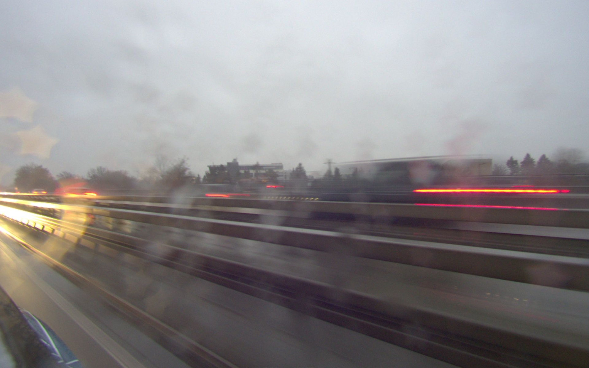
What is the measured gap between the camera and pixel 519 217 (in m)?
2.90

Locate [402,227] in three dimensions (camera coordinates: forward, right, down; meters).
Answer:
(4.00, 1.46, 0.56)

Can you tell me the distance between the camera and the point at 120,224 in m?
9.40

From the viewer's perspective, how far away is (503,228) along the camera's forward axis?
10.2 feet

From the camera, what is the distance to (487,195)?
487 cm

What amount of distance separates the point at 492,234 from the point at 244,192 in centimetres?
1239

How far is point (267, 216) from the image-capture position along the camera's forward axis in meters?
5.52

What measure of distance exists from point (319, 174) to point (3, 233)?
1227 centimetres

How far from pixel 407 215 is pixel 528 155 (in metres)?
2.64

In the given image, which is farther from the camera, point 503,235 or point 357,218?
point 357,218

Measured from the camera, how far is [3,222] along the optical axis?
13783 millimetres

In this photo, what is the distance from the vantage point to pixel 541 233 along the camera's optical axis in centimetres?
303

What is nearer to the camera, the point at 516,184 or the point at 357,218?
the point at 357,218

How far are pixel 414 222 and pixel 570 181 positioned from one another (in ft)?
8.55

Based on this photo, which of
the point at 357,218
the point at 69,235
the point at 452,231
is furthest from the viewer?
the point at 69,235

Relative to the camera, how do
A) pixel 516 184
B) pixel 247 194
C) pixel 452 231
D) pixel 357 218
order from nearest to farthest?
pixel 452 231 → pixel 357 218 → pixel 516 184 → pixel 247 194

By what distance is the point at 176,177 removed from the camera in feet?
228

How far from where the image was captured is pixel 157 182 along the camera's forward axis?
71.8 m

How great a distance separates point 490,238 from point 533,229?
1.56ft

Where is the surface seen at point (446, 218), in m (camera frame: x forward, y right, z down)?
(3.28, 1.68, 0.37)

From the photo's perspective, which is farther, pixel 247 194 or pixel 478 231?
pixel 247 194

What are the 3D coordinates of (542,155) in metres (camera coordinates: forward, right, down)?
(4.55, 3.76, -0.40)

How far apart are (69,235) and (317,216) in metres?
8.14
